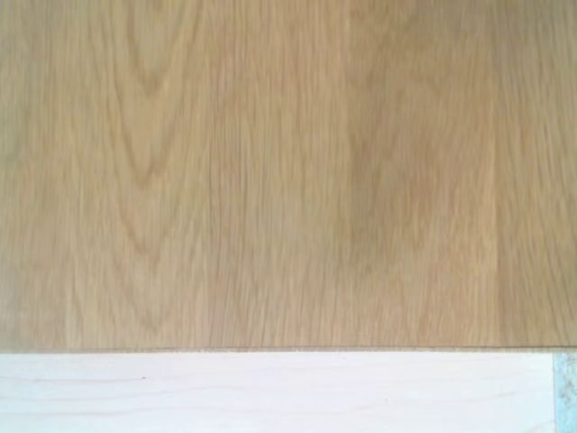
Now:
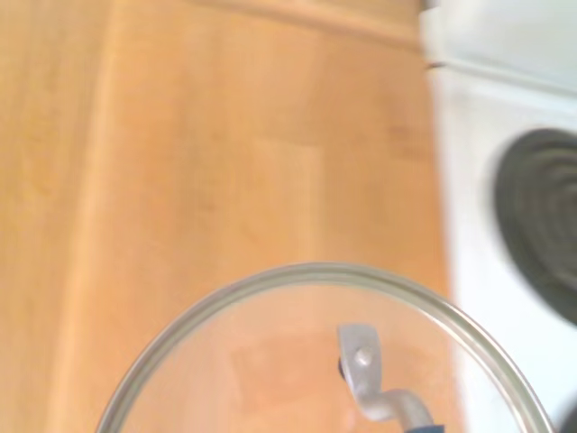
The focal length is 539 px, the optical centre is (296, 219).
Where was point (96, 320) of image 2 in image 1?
out of view
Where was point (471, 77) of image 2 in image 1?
out of view
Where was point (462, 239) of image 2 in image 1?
out of view
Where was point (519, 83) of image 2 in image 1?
out of view
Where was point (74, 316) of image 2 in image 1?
out of view
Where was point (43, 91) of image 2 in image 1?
out of view
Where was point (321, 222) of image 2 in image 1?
out of view
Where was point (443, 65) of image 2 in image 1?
out of view
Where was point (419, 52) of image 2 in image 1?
out of view
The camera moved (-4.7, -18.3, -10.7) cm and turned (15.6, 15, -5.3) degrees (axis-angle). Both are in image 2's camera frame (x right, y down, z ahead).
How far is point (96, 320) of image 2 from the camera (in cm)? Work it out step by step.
Same point in image 1: out of view, so can't triangulate
Depth ≈ 32.8 cm
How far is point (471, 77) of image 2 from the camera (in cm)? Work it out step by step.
Same point in image 1: out of view, so can't triangulate
Depth ≈ 47.9 cm
